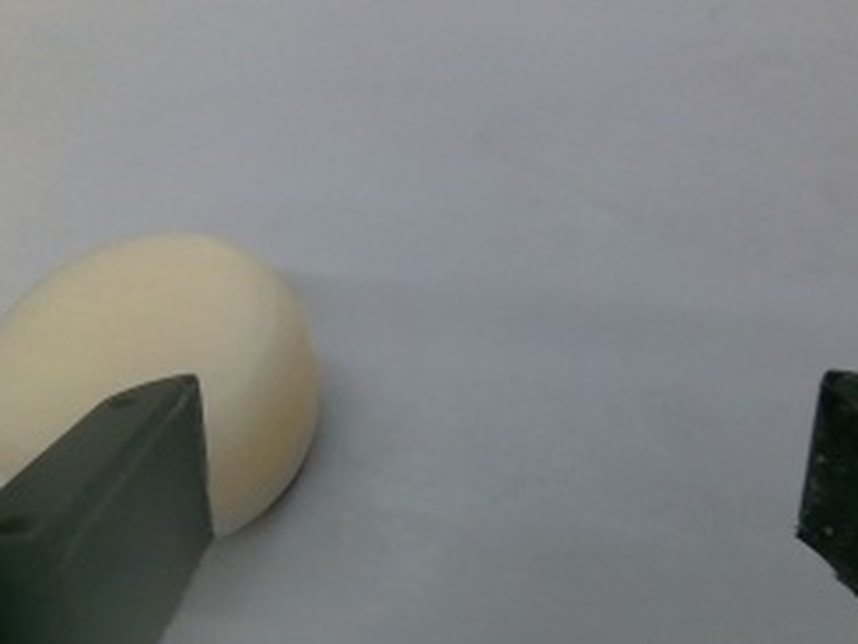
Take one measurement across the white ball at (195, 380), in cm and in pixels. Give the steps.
Physical size ~ 6.8 cm
Edge pixels: (1, 326), (318, 414)
Apparent size = sqrt((318 - 1)**2 + (414 - 326)**2) = 329 px
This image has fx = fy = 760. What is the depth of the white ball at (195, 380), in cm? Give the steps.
Distance from the camera = focal length * physical size / apparent size = 760 * 6.8 / 329 = 15.7 cm
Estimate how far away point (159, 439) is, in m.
0.084
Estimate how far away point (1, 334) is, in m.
0.156
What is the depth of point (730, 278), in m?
0.196
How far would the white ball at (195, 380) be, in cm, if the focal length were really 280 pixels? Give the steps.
Distance from the camera = focal length * physical size / apparent size = 280 * 6.8 / 329 = 5.8 cm
